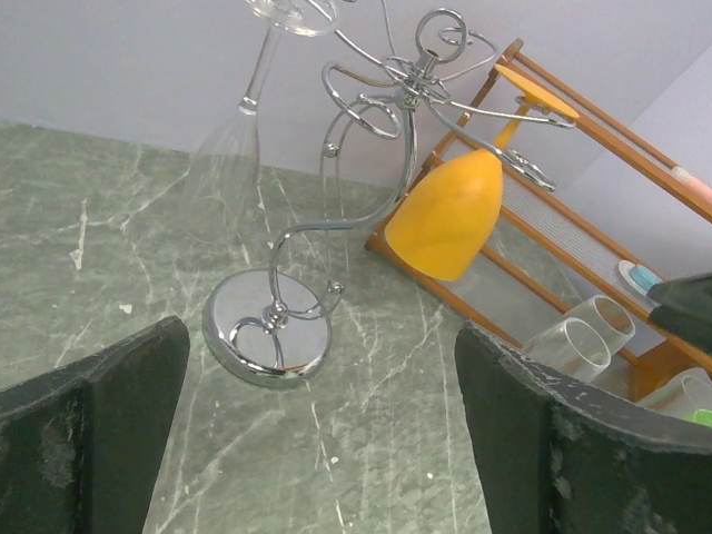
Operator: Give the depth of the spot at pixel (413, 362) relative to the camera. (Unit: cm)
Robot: Around 60.9 cm.
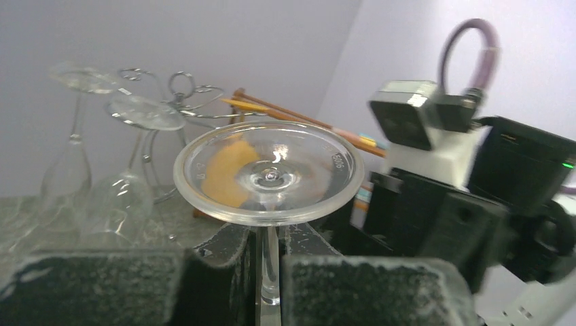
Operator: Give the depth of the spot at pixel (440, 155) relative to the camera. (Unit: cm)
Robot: Around 18.8 cm.
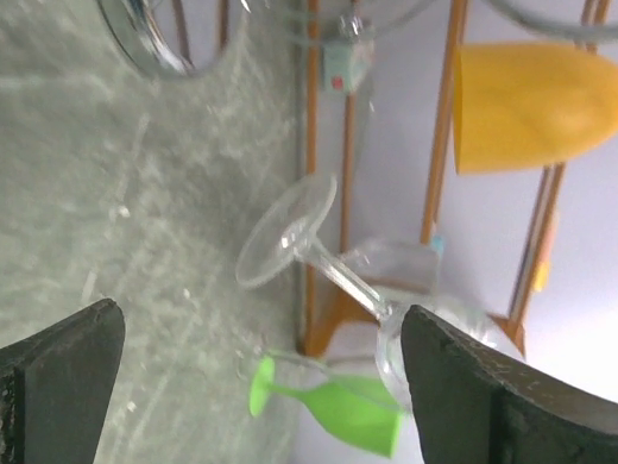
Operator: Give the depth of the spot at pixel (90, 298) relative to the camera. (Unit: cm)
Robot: Around 29.5 cm.
